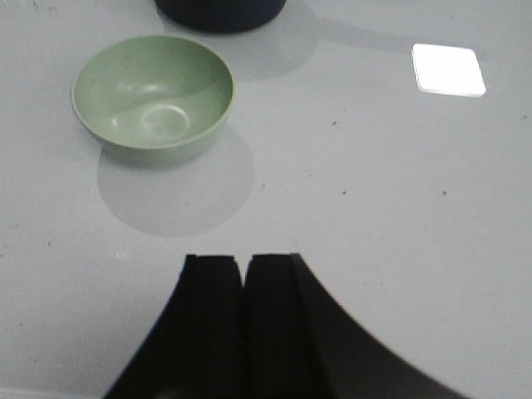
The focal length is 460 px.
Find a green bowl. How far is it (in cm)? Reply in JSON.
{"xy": [154, 95], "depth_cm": 45.5}
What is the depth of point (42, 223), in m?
0.36
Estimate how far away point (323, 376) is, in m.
0.07
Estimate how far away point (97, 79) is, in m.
0.41
